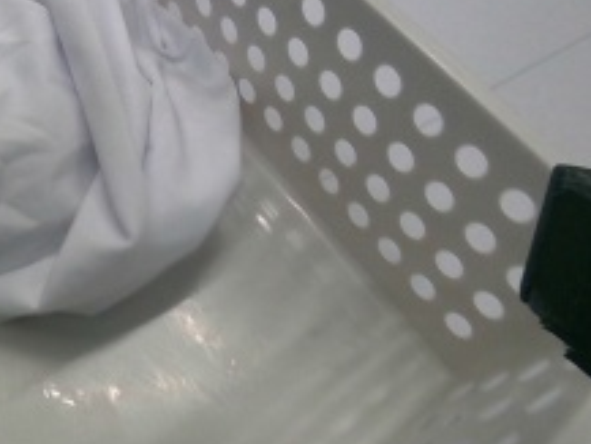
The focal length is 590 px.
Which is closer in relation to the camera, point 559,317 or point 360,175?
point 559,317

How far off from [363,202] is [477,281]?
0.042 meters

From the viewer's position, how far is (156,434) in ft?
0.550

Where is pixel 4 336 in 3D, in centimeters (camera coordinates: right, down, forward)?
(-8.9, 3.5, 16.9)

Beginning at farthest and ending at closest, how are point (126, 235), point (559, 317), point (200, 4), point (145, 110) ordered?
point (200, 4) → point (145, 110) → point (126, 235) → point (559, 317)

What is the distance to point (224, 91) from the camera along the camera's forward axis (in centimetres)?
20.4

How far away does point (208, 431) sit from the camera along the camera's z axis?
17.2 cm

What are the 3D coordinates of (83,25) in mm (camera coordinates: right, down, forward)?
(-62, -58, 167)

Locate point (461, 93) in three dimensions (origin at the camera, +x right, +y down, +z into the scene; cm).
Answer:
(3.8, -3.0, 14.8)

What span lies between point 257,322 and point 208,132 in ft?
0.208

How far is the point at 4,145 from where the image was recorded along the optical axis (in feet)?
0.488

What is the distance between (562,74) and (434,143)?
0.517ft

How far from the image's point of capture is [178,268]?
7.68 inches

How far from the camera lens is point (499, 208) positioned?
15.3 cm

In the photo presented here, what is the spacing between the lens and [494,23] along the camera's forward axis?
0.968 ft

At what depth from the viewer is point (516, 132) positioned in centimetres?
14.3

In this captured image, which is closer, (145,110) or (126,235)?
(126,235)

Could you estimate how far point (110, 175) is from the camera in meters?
0.158

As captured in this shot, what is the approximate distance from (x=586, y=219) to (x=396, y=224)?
0.329ft

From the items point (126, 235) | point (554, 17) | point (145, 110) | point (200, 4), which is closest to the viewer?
point (126, 235)

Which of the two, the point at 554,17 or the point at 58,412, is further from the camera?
the point at 554,17

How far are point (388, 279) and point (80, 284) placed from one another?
0.323 ft

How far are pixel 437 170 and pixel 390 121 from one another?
0.018m
